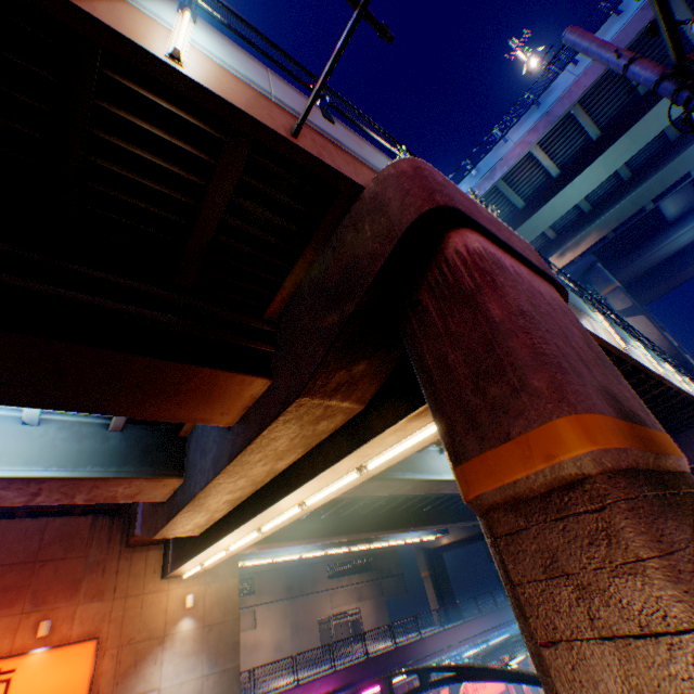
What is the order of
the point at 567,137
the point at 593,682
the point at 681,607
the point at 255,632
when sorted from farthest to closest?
the point at 255,632 > the point at 567,137 > the point at 593,682 > the point at 681,607

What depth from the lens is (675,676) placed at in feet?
7.47

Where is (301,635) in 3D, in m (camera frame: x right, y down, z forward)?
(-4.94, 31.72, 38.09)

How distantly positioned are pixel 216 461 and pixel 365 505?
20294 millimetres

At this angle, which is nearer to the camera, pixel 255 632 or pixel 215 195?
pixel 215 195

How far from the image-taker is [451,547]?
38.7m

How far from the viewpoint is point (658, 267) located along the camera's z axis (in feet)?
122

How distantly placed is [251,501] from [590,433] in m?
8.68

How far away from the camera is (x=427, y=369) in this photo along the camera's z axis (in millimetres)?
4352

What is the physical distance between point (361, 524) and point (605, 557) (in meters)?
25.6

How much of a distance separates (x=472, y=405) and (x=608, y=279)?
119 ft

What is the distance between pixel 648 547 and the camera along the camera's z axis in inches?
101

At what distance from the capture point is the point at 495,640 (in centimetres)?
1908

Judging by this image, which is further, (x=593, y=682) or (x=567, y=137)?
(x=567, y=137)

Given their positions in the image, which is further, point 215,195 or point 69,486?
point 69,486

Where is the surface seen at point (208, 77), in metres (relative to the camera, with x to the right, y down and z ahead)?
(-1.73, -3.37, 4.34)

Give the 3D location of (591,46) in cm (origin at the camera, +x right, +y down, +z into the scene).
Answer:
(322, -397, 457)

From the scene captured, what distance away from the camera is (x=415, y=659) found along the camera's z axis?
2266 centimetres

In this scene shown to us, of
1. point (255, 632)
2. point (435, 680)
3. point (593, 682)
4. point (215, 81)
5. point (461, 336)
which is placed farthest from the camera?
point (255, 632)

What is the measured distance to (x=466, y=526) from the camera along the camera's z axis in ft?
119

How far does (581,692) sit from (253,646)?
145 feet

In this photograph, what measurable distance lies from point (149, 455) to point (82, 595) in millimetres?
7989

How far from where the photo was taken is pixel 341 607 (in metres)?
42.3
